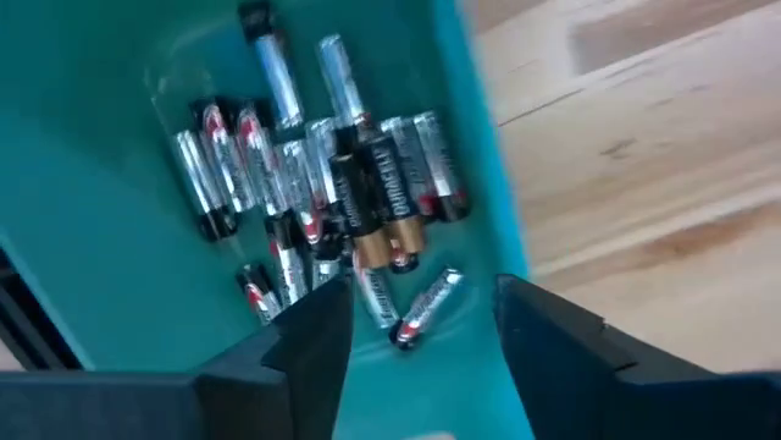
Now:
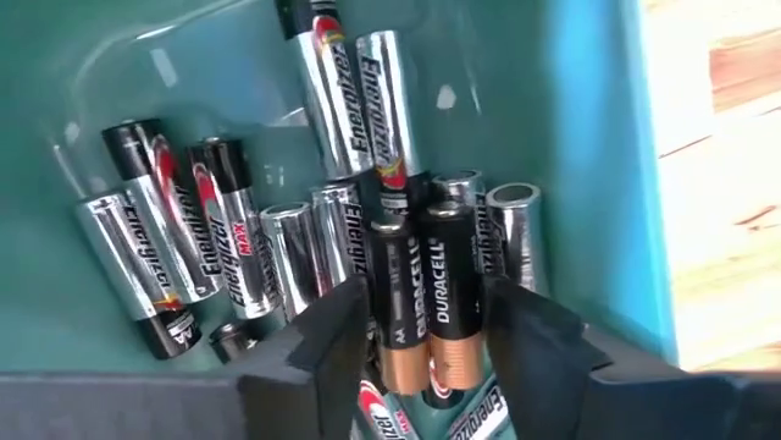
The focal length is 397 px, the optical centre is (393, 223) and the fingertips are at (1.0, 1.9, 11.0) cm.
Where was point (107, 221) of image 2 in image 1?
[185, 150]
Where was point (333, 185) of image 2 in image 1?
[317, 120]
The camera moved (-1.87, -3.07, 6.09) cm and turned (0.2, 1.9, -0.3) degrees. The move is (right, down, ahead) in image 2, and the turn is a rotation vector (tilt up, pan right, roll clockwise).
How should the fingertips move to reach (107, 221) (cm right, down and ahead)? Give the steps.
In image 1: (185, 150)
Lens distortion: small
Corrected for the turn = (185, 150) rotated by (-0.2, -1.9, 0.3) degrees = (168, 149)
Disparity in y = 149 - 221 = -72 px
Pixels from centre = 149 - 223 = -74 px
Depth = (focal length * move down - pixels from centre * move ahead) / disparity = (397 * (-3.07) - (-74) * 6.09) / (-72) = (-1218.79 - (-450.66)) / (-72) = -768.13 / (-72) = 10.7 cm
Right of the camera = (x - centre x) * depth / focal length = (107 - 393) * 10.7 / 397 = -7.7 cm
Down from the camera = (y - centre y) * depth / focal length = (221 - 223) * 10.7 / 397 = -0.1 cm
From the fingertips = (right, down, depth) - fingertips = (-7.7, -0.1, 10.7) - (1.0, 1.9, 11.0) = (-8.7, -2.0, -0.3) cm
Between the fingers? no
